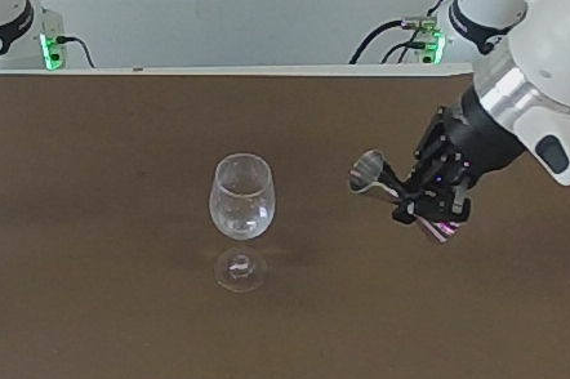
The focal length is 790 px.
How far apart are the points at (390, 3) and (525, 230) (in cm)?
101.9
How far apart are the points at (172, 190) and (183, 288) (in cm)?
16.4
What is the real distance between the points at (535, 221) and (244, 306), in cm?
42.3
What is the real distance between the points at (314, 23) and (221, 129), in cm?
88.2
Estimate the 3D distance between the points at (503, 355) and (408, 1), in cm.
117.5
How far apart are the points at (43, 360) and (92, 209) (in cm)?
23.0
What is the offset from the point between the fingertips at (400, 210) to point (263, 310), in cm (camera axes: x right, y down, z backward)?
-13.7, 12.2, -18.3
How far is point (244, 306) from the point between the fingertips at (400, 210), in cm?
27.4
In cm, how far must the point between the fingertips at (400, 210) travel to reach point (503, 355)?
28.0
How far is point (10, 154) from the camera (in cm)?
114.7
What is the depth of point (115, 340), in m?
0.972
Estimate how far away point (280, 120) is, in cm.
119.9
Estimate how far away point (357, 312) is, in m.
1.004
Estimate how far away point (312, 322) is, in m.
0.993
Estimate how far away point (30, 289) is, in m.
1.014
